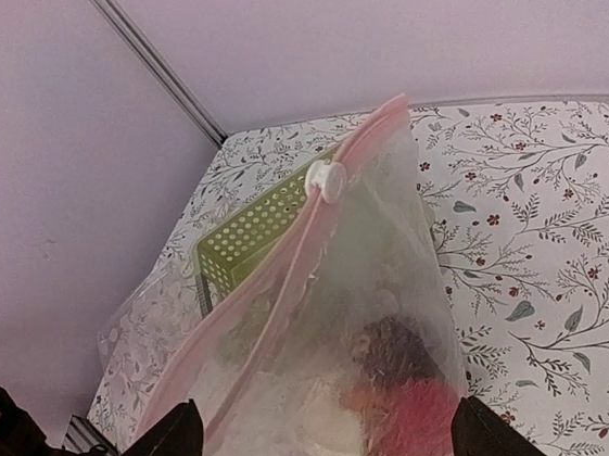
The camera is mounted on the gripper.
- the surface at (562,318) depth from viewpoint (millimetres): 312
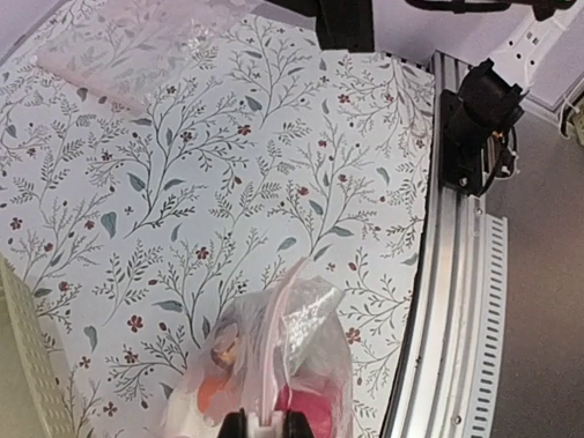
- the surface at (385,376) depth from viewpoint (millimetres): 389
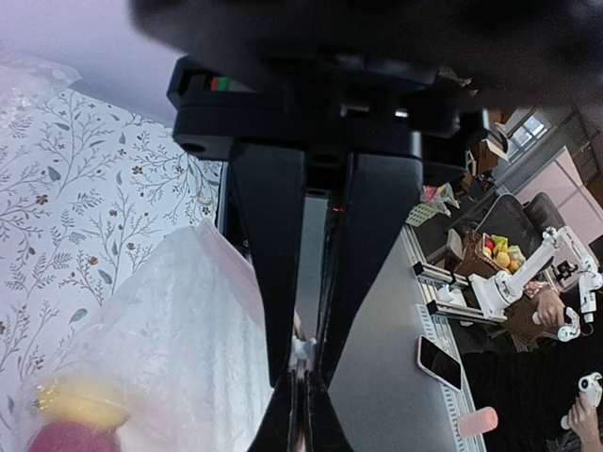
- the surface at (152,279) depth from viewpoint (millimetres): 369
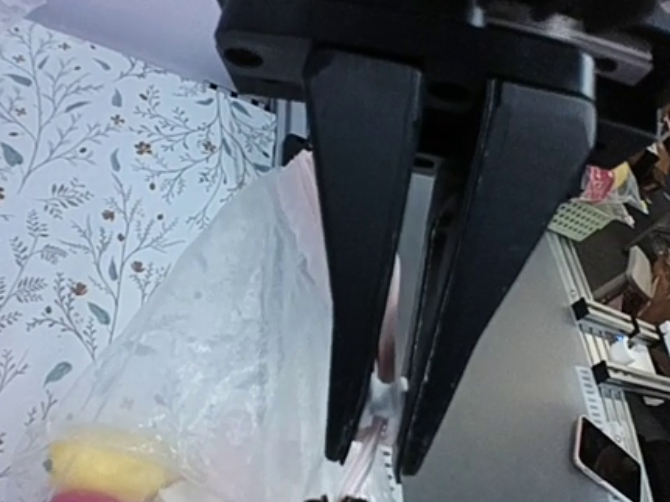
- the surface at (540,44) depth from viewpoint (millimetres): 83
